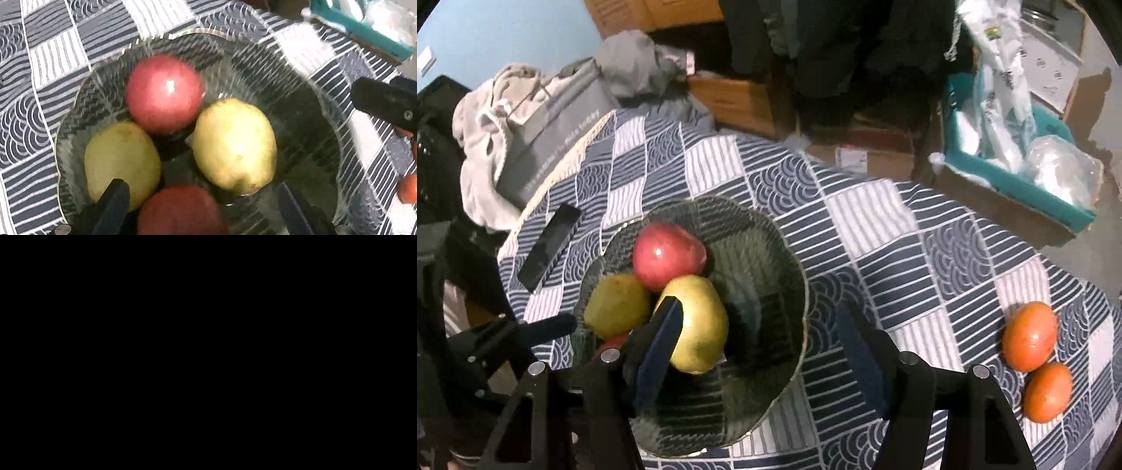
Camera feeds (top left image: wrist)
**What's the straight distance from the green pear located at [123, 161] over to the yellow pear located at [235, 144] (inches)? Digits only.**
3.2

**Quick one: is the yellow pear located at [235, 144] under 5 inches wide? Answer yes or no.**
Yes.

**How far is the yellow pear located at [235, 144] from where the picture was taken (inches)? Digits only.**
6.8

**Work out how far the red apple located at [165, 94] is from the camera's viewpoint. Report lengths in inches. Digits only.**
7.2

